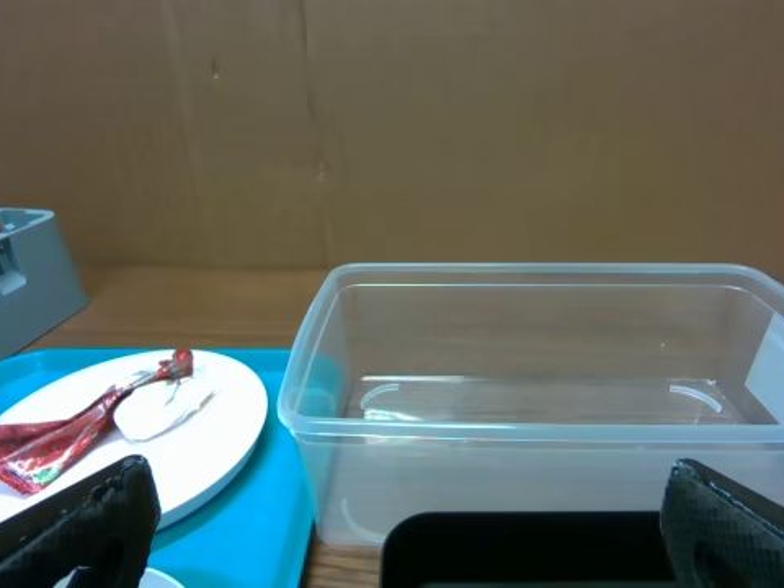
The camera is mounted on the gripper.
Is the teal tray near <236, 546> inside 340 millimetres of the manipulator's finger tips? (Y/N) Y
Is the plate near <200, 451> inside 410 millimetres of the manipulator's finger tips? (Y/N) Y
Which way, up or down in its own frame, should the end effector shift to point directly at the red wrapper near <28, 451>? down
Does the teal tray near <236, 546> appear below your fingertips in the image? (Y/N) Y
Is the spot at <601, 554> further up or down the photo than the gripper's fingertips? down
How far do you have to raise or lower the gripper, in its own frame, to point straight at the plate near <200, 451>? 171 millimetres down
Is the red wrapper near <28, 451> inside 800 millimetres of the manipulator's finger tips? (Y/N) Y
